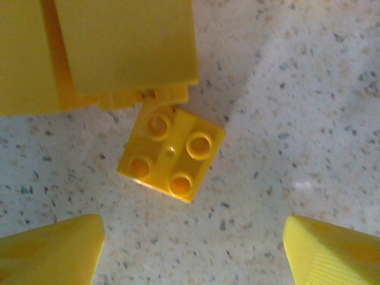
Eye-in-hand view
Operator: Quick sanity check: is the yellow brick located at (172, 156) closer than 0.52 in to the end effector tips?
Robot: no
